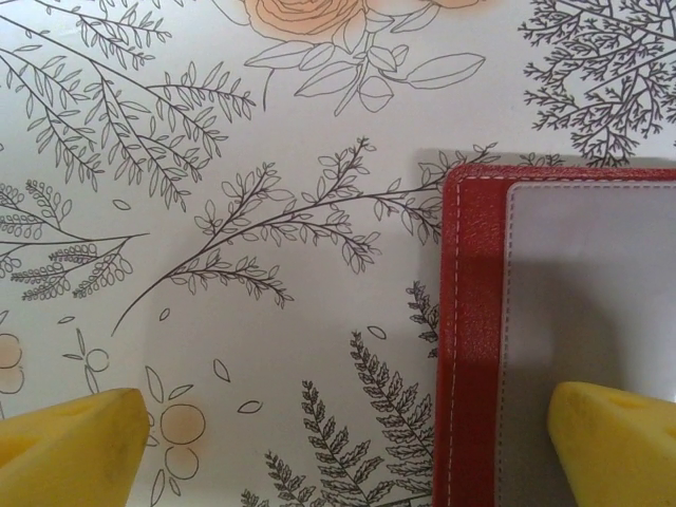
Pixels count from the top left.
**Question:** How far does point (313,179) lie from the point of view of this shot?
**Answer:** 11.0 cm.

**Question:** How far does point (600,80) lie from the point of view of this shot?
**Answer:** 10.2 cm.

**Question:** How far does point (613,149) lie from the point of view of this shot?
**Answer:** 10.1 cm.

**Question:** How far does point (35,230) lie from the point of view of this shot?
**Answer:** 12.0 cm.

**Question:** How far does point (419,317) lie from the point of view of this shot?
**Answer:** 10.4 cm.

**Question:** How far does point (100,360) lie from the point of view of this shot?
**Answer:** 11.4 cm.

